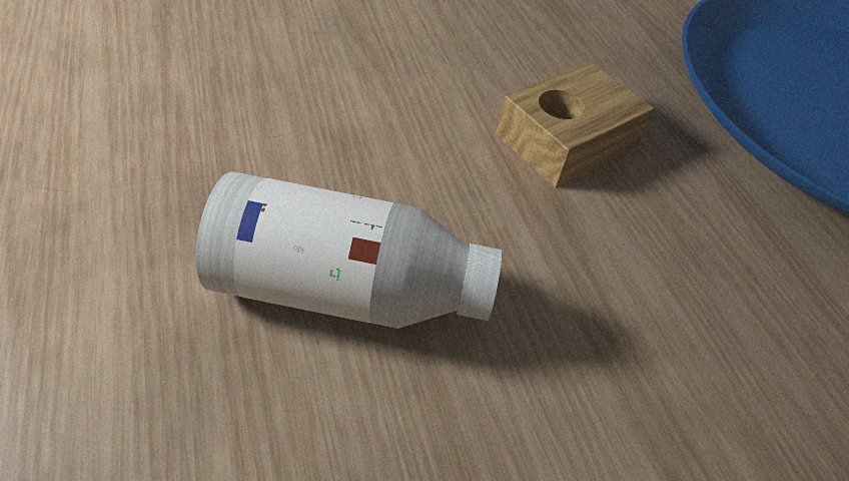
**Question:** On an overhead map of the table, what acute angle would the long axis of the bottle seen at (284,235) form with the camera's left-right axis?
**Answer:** 10 degrees

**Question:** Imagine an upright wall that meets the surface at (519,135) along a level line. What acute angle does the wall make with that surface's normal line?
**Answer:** 90 degrees

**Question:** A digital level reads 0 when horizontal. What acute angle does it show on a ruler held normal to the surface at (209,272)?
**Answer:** 11 degrees

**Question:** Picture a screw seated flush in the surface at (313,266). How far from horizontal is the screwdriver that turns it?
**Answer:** 39 degrees

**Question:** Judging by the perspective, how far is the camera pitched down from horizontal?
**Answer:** 50 degrees

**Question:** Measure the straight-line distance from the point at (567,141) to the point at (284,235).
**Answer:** 16 centimetres

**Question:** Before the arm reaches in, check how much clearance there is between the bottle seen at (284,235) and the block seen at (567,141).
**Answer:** 8 centimetres

